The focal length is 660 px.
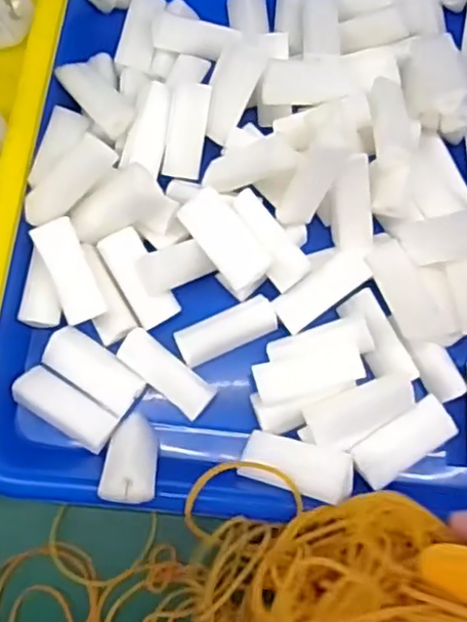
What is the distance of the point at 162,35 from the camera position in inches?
12.84

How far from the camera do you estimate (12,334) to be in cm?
29.8

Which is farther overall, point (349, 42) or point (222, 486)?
point (349, 42)

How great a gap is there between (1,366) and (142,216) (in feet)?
0.29

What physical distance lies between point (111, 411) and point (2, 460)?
0.157 feet

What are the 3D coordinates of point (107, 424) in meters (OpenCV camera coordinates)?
(-0.055, 0.049, 0.293)

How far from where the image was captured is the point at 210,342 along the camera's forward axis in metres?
0.31

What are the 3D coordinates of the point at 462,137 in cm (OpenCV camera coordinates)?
(11.6, -8.8, 32.8)

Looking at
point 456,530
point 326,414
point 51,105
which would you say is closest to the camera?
point 456,530

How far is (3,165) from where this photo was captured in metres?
0.30

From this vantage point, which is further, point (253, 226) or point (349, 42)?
point (349, 42)

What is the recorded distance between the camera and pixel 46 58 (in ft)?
1.02

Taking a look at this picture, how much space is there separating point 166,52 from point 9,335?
162 millimetres

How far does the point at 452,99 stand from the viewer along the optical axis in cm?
29.3

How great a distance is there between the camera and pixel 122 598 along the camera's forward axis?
0.29m

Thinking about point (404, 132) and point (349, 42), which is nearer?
point (404, 132)

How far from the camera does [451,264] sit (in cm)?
29.4

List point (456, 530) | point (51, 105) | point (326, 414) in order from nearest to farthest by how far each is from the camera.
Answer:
point (456, 530), point (326, 414), point (51, 105)

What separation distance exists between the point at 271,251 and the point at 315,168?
1.59 inches

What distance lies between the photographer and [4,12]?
333 millimetres

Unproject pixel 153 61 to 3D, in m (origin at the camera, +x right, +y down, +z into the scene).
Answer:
(-0.042, -0.129, 0.334)

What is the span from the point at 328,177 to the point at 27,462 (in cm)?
17.7

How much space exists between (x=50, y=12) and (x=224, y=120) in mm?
103
